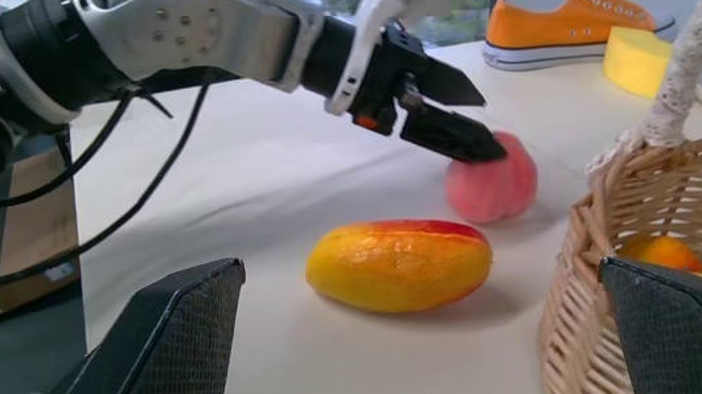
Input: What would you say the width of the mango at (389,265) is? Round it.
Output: 5 centimetres
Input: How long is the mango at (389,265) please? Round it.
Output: 10 centimetres
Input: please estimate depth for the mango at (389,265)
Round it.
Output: 28 centimetres
